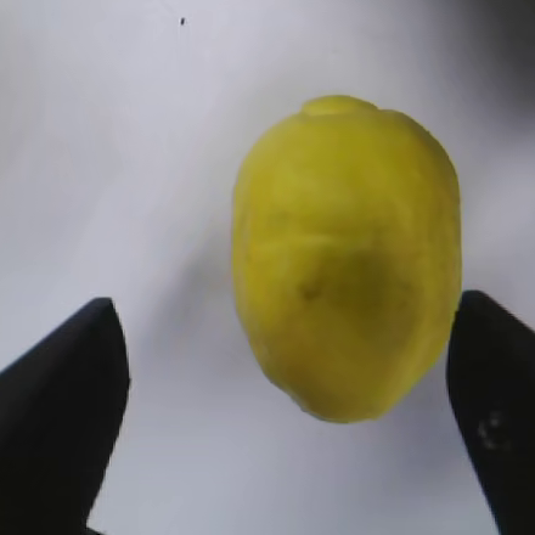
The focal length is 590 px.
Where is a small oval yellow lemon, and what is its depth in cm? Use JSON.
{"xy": [345, 255], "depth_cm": 13.0}
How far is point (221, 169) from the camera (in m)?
0.182
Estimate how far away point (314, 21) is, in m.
0.169
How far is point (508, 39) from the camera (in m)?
0.168
